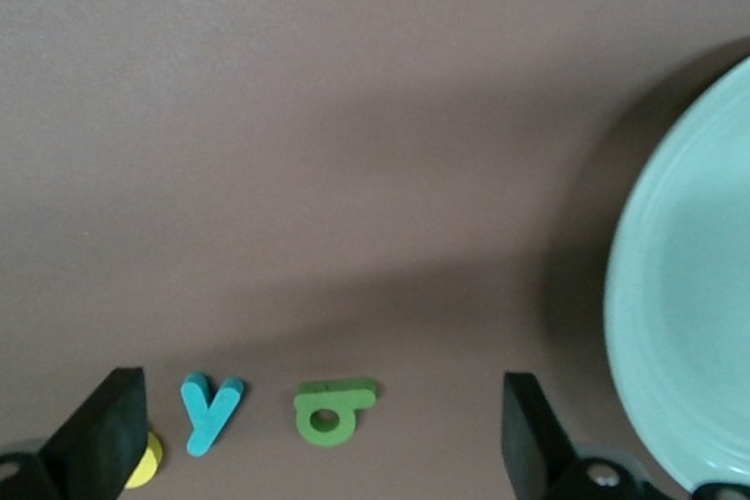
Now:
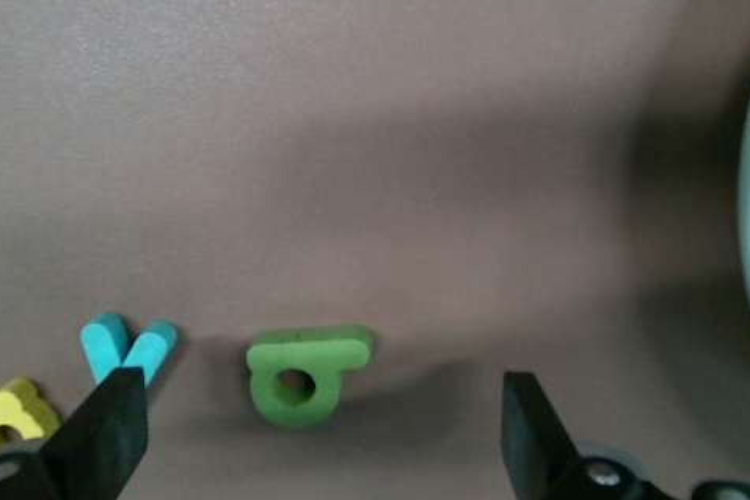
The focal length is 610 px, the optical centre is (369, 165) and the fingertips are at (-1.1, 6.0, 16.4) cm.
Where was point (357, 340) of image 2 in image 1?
[366, 388]
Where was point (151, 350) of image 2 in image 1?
[227, 400]
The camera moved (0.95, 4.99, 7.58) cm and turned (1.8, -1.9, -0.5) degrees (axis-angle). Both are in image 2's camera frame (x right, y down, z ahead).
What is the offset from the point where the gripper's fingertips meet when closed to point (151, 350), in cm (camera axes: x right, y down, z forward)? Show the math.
Same point in image 1: (227, 400)
Lens distortion: small
Corrected for the turn = (227, 400) rotated by (-1.8, 1.9, 0.5) degrees = (244, 419)
Parallax in x = 244 - 151 = 93 px
Pixels from centre = 244 - 369 = -125 px
Depth = (focal length × move right - pixels from centre × move ahead) / parallax = (610 × 0.95 - (-125) × 7.58) / 93 = (579.5 - (-947.5)) / 93 = 1527 / 93 = 16.4 cm
Right of the camera = (x - centre x) × depth / focal length = (151 - 369) × 16.4 / 610 = -5.9 cm
Down from the camera = (y - centre y) × depth / focal length = (350 - 165) × 16.4 / 610 = 5.0 cm
Offset = (right, down, depth) - fingertips = (-5.9, 5.0, 16.4) - (-1.1, 6.0, 16.4) = (-4.8, -1.0, 0.0) cm
If I closed now, would that point be between the fingertips? maybe
